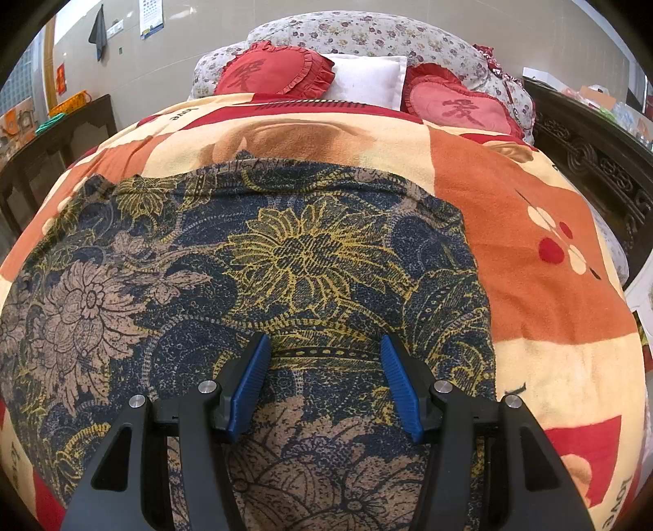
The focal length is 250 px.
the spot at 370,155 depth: 184 millimeters.
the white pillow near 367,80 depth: 549 millimeters.
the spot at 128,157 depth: 231 millimeters.
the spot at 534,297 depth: 158 millimeters.
